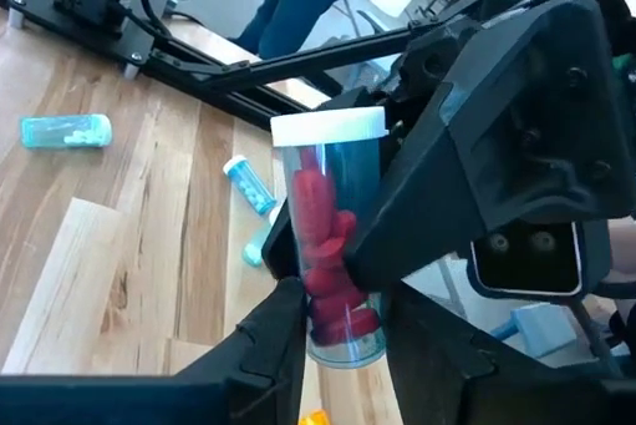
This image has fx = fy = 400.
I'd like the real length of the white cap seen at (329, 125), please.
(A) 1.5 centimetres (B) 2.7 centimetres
(B)
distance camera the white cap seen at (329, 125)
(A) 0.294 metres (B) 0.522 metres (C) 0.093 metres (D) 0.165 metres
(C)
